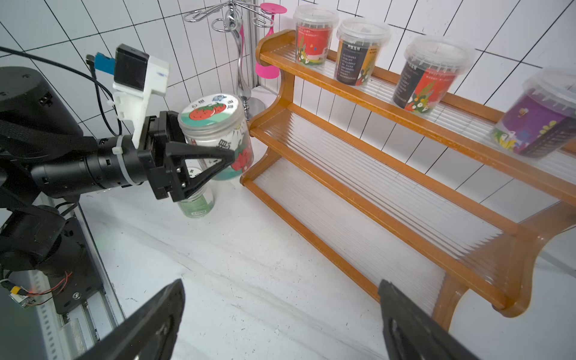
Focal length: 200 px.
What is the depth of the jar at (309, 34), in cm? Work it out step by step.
Physical size ≈ 5.5 cm
Edges: (296, 30), (330, 41)
Size in pixels = sqrt((330 - 296)^2 + (41 - 30)^2) = 36 px
Depth = focal length * physical size / size in pixels = 200 * 5.5 / 36 = 30.6 cm
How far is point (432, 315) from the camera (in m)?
0.37
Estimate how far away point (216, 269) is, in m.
0.42
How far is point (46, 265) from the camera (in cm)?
36.8
